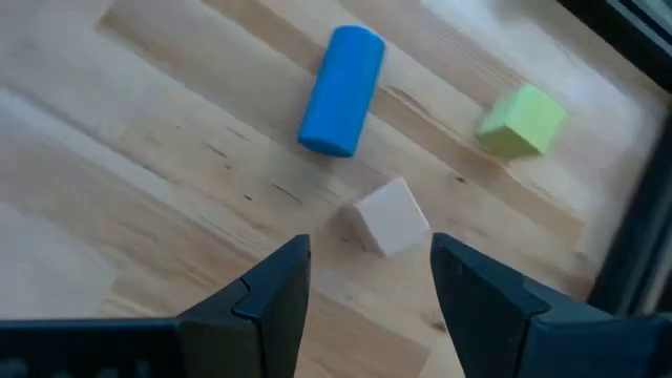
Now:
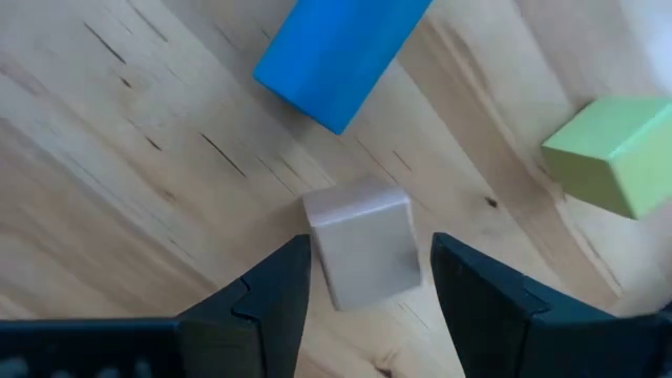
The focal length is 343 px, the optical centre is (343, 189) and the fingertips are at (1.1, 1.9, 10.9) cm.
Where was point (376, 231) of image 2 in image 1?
[391, 199]
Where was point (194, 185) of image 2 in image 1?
[275, 217]
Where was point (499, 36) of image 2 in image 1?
[423, 83]
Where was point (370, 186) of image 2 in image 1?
[381, 182]
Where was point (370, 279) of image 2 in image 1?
[397, 227]
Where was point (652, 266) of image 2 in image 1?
[592, 191]
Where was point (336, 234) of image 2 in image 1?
[370, 207]
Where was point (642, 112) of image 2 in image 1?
[515, 95]
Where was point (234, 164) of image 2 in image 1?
[296, 198]
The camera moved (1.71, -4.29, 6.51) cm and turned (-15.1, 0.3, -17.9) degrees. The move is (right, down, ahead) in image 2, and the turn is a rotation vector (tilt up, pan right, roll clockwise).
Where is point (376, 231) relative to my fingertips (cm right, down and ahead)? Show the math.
In image 1: (391, 199)
Lens distortion: small
With the camera's turn undone = (391, 199) rotated by (15.1, -0.3, 17.9) degrees = (399, 123)
Parallax in y = 123 - 231 = -108 px
Pixels from centre = 123 - 189 = -66 px
Depth = (focal length · move down - pixels from centre · move ahead) / parallax = (343 · (-4.29) - (-66) · 6.51) / (-108) = (-1471.47 - (-429.66)) / (-108) = -1041.81 / (-108) = 9.6 cm
Right of the camera = (x - centre x) · depth / focal length = (376 - 343) · 9.6 / 343 = 0.9 cm
Down from the camera = (y - centre y) · depth / focal length = (231 - 189) · 9.6 / 343 = 1.2 cm
From the fingertips = (right, down, depth) - fingertips = (0.9, 1.2, 9.6) - (1.1, 1.9, 10.9) = (-0.2, -0.7, -1.3) cm
Between the fingers? maybe
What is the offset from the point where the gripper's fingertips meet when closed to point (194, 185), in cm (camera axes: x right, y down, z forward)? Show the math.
In image 1: (275, 217)
Lens distortion: small
With the camera's turn undone = (275, 217) rotated by (15.1, -0.3, 17.9) degrees = (281, 104)
Parallax in x = 281 - 194 = 87 px
Pixels from centre = 281 - 343 = -62 px
Depth = (focal length · move right - pixels from centre · move ahead) / parallax = (343 · 1.71 - (-62) · 6.51) / 87 = (586.53 - (-403.62)) / 87 = 990.15 / 87 = 11.4 cm
Right of the camera = (x - centre x) · depth / focal length = (194 - 343) · 11.4 / 343 = -5.0 cm
Down from the camera = (y - centre y) · depth / focal length = (185 - 189) · 11.4 / 343 = -0.1 cm
From the fingertips = (right, down, depth) - fingertips = (-5.0, -0.1, 11.4) - (1.1, 1.9, 10.9) = (-6.1, -2.0, 0.5) cm
Between the fingers? no
